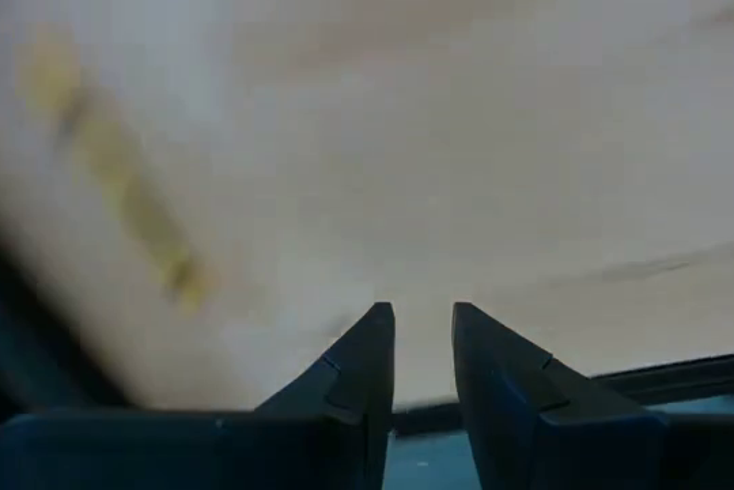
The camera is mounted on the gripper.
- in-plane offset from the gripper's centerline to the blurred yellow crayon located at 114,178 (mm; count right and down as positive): (-104, -27)
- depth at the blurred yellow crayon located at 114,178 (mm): 150
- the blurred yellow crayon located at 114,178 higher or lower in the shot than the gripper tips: higher
